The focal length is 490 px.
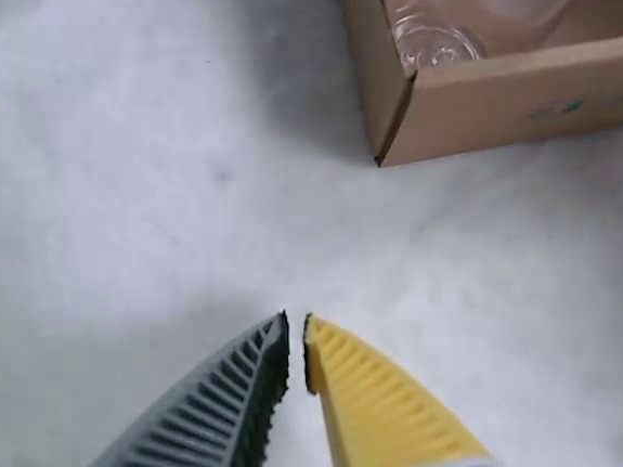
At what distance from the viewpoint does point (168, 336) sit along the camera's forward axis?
0.145 m

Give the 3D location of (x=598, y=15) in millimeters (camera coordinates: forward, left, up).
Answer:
(165, -98, 74)

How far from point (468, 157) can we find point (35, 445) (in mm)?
154

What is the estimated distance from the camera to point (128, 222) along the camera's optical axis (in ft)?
0.493

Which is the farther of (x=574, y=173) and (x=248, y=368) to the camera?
(x=574, y=173)

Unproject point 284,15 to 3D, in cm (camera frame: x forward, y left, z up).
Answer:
(16.5, 0.9, 7.3)

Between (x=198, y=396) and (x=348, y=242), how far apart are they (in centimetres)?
7.1

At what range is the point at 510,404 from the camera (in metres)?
0.144

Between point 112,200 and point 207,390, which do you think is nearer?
point 207,390

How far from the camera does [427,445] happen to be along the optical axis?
0.086 m

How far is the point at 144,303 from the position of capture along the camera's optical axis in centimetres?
14.6

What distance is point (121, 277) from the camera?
14.7 cm

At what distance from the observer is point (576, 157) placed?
16.0cm

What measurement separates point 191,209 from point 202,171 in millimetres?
13

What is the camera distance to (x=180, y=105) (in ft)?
0.518

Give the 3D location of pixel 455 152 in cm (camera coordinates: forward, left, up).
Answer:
(15.4, -4.6, 2.6)

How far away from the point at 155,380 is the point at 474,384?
0.093 metres

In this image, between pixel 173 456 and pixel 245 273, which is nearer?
pixel 173 456

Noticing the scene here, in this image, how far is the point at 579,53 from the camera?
10.4 cm

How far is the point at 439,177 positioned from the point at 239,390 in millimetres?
94
